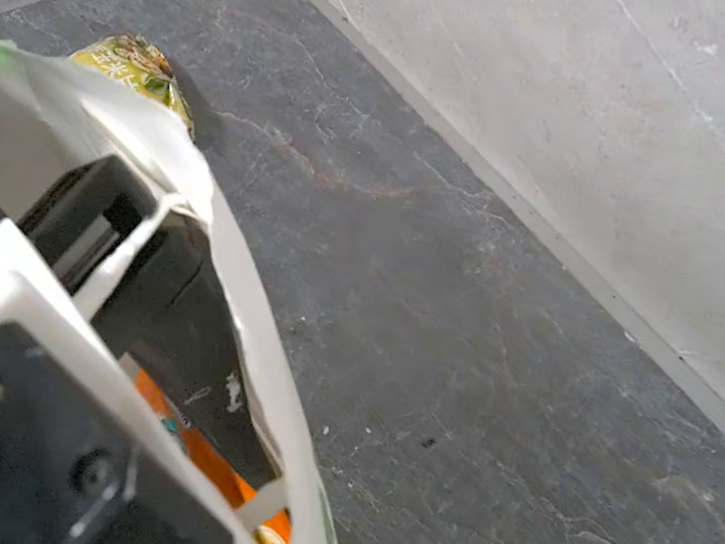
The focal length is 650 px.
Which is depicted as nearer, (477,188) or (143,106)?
(143,106)

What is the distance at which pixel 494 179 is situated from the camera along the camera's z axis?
54.8 cm

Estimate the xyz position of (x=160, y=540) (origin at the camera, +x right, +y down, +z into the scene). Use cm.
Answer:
(-2.1, 2.6, 6.1)

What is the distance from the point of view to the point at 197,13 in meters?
0.617

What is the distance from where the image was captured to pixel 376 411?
41.0 centimetres

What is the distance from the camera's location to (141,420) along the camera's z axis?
0.250 ft

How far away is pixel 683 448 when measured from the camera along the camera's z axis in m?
0.437

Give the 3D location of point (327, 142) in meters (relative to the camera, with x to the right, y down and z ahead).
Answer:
(-0.034, -0.093, 0.544)

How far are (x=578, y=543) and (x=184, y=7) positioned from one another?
0.523 m

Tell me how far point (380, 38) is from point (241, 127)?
0.172 m

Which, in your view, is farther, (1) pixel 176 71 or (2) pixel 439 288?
(1) pixel 176 71

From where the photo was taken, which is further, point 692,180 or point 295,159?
point 295,159

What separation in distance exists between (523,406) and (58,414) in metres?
0.396

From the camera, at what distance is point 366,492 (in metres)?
0.377

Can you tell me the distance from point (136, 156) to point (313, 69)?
0.459 m

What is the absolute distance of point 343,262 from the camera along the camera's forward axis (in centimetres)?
47.5

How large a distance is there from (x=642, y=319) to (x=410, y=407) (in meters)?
0.183

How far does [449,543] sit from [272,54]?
41.5cm

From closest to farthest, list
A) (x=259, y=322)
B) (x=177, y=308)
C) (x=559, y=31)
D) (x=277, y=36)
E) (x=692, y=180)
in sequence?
1. (x=259, y=322)
2. (x=177, y=308)
3. (x=692, y=180)
4. (x=559, y=31)
5. (x=277, y=36)

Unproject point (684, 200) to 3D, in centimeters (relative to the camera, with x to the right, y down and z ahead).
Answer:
(19.4, -3.6, 46.5)

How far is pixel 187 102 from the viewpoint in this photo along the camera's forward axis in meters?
0.545

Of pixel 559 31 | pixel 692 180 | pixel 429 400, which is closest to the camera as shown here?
pixel 429 400

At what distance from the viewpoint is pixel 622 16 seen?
0.463 meters
